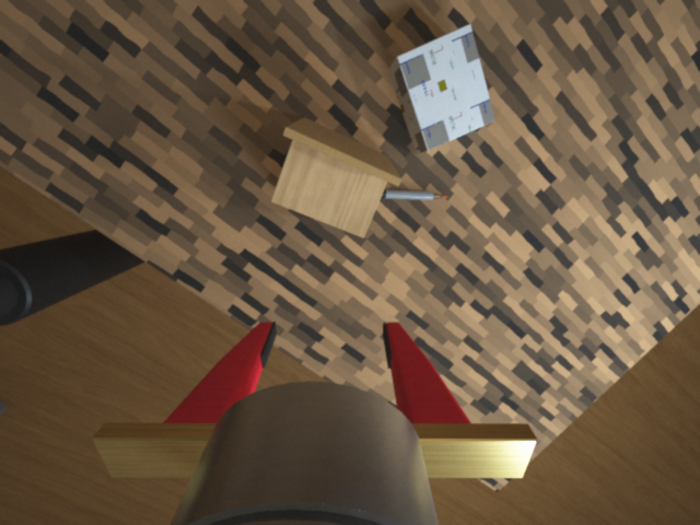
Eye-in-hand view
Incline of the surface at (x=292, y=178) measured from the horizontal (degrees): 0
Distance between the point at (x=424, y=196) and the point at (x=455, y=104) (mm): 109
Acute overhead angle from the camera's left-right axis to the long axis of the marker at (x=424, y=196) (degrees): 3
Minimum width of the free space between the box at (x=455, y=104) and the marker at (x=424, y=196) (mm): 47
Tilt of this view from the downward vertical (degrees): 16
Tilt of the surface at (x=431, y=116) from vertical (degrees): 90
